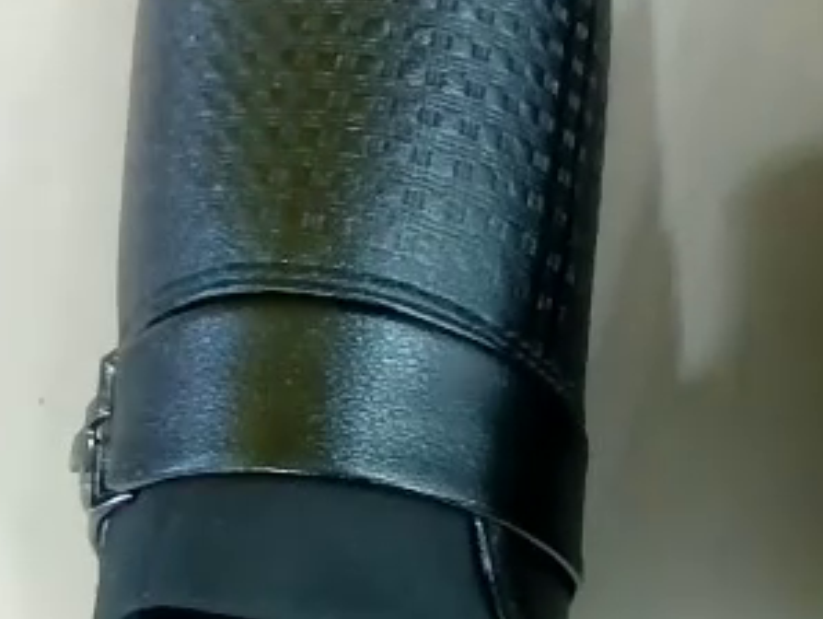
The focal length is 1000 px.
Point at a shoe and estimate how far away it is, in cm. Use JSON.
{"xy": [335, 435], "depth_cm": 12.2}
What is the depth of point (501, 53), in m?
0.135
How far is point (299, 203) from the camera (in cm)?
12.8
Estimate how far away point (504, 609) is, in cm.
12.4
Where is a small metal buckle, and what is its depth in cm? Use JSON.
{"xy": [109, 496], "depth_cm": 12.9}
